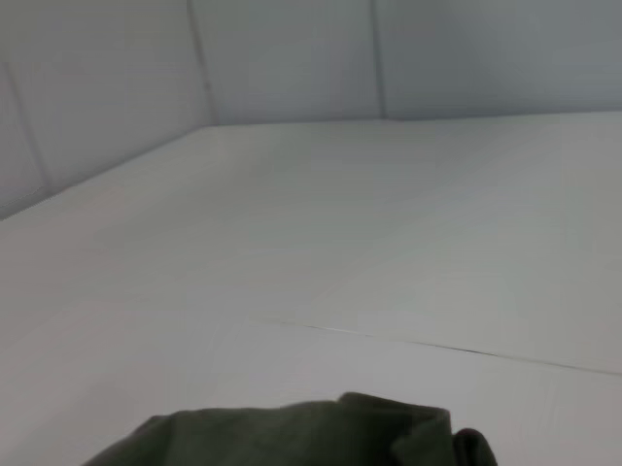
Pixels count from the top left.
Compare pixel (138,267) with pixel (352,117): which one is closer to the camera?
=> pixel (138,267)
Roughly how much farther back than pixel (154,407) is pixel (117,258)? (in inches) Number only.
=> 9.8
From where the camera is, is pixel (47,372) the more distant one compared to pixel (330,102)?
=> no
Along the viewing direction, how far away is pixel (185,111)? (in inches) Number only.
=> 45.0
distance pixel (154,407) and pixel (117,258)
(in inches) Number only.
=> 11.2
